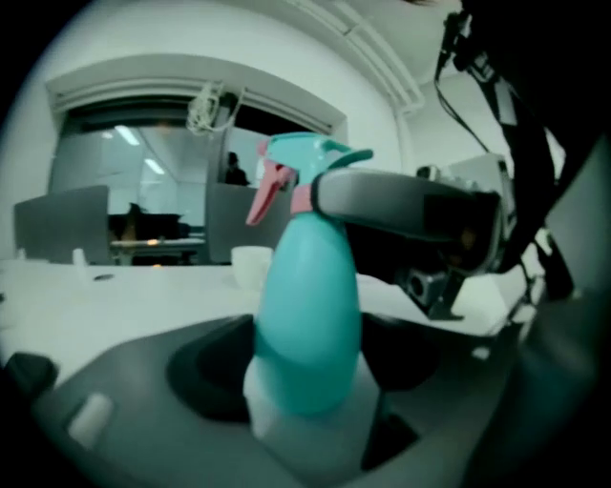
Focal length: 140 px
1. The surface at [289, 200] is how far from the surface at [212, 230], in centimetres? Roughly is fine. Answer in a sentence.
The Euclidean distance from the surface at [212, 230] to the surface at [289, 200] measures 26 cm.
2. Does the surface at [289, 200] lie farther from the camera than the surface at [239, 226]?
Yep.
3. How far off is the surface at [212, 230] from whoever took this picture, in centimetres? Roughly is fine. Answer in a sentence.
The image puts the surface at [212, 230] at a depth of 37 cm.
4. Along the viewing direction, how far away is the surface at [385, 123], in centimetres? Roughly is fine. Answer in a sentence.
Measured from the camera, the surface at [385, 123] is 119 cm away.
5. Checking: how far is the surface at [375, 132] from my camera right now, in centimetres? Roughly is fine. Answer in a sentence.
Along the camera's viewing axis, the surface at [375, 132] is 106 cm out.
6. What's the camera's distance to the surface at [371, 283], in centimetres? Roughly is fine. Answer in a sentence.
The surface at [371, 283] appears at a camera distance of 33 cm.
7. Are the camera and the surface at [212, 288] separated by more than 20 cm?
Yep.
